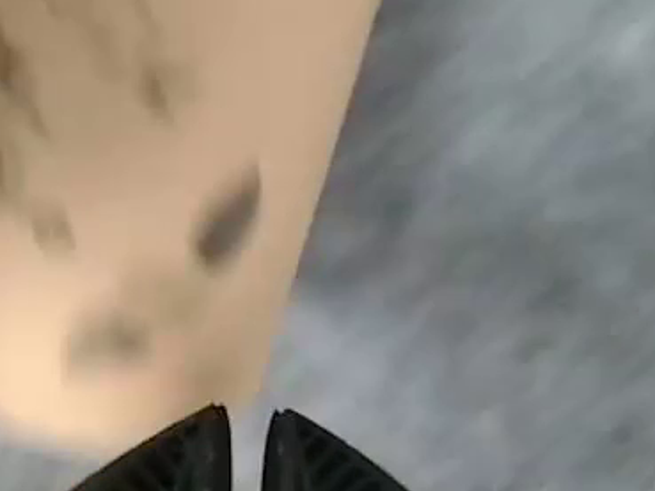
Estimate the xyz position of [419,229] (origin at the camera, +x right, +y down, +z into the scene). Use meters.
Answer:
(0.020, -0.003, 0.182)

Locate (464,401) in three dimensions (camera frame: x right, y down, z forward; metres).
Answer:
(0.033, 0.038, 0.199)

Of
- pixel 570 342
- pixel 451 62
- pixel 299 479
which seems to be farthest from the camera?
pixel 570 342

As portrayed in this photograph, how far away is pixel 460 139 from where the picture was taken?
176 mm

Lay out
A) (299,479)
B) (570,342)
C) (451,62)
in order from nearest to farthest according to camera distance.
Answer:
1. (299,479)
2. (451,62)
3. (570,342)

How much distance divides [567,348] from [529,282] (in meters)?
0.021

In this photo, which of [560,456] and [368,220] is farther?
[560,456]

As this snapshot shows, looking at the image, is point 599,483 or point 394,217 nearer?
point 394,217

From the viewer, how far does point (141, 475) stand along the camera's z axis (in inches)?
4.29

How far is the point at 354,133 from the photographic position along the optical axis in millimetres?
172

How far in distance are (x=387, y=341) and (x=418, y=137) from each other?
0.159 feet

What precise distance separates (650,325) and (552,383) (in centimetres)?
2.6

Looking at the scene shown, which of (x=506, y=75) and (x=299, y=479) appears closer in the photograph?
(x=299, y=479)

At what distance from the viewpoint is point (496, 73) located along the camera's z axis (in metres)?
0.172

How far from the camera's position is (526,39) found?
170 mm

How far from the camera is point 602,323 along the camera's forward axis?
19.6 centimetres

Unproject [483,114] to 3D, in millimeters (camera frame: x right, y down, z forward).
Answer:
(32, -27, 174)

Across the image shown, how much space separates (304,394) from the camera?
19.3 centimetres

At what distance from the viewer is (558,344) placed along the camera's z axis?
0.197 m

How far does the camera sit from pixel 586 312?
19.5 centimetres

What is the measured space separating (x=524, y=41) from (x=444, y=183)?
0.106 feet

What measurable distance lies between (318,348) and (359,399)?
0.018 metres
